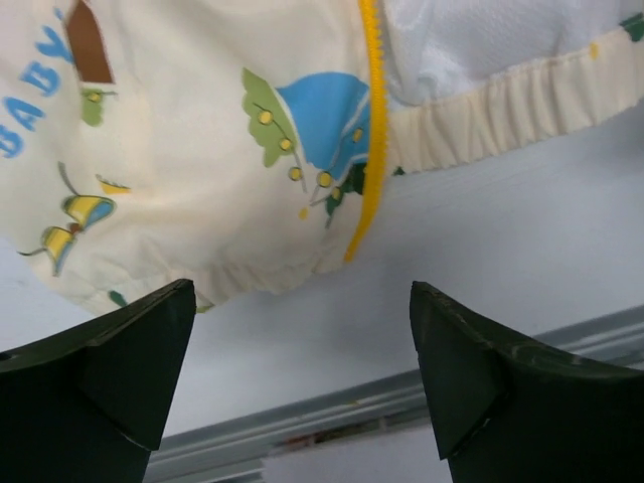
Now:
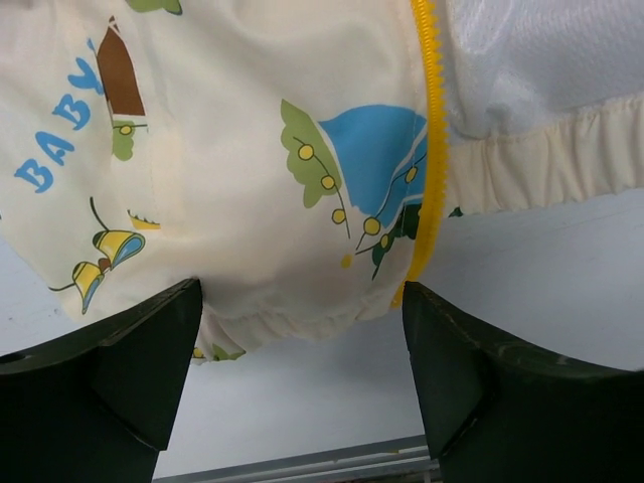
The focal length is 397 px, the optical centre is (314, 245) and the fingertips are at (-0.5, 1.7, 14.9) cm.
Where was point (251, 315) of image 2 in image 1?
[217, 268]
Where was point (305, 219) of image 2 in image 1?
[265, 178]
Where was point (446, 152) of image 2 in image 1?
[386, 116]
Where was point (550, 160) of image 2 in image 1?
[471, 121]
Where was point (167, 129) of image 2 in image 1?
[135, 96]
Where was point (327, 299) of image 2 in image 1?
[287, 249]
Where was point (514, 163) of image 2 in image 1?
[443, 125]
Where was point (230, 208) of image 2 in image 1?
[197, 171]
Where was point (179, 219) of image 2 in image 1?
[148, 183]
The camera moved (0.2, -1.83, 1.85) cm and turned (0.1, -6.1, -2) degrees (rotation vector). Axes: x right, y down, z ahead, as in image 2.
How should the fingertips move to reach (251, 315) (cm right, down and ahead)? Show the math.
In image 1: (217, 268)
Lens distortion: small
Corrected for the turn = (217, 268) rotated by (-0.1, 6.1, 2) degrees = (260, 266)
Parallax in y = 266 - 315 = -49 px
Pixels from centre = 266 - 245 = 21 px
Depth = (focal length * move down - pixels from centre * move ahead) / parallax = (397 * (-1.83) - 21 * 1.85) / (-49) = (-726.51 - 38.85) / (-49) = -765.36 / (-49) = 15.6 cm
Right of the camera = (x - centre x) * depth / focal length = (251 - 314) * 15.6 / 397 = -2.5 cm
Down from the camera = (y - centre y) * depth / focal length = (315 - 245) * 15.6 / 397 = 2.8 cm
From the fingertips = (right, down, depth) - fingertips = (-2.5, 2.8, 15.6) - (-0.5, 1.7, 14.9) = (-2.0, 1.1, 0.7) cm
Between the fingers? maybe
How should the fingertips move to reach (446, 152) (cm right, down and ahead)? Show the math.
In image 1: (386, 116)
Lens distortion: small
Corrected for the turn = (386, 116) rotated by (-0.1, 6.1, 2) degrees = (435, 117)
Parallax in y = 117 - 152 = -35 px
Pixels from centre = 117 - 245 = -128 px
Depth = (focal length * move down - pixels from centre * move ahead) / parallax = (397 * (-1.83) - (-128) * 1.85) / (-35) = (-726.51 - (-236.8)) / (-35) = -489.71 / (-35) = 14.0 cm
Right of the camera = (x - centre x) * depth / focal length = (446 - 314) * 14.0 / 397 = 4.7 cm
Down from the camera = (y - centre y) * depth / focal length = (152 - 245) * 14.0 / 397 = -3.3 cm
From the fingertips = (right, down, depth) - fingertips = (4.7, -3.3, 14.0) - (-0.5, 1.7, 14.9) = (5.2, -5.0, -0.9) cm
Between the fingers? no
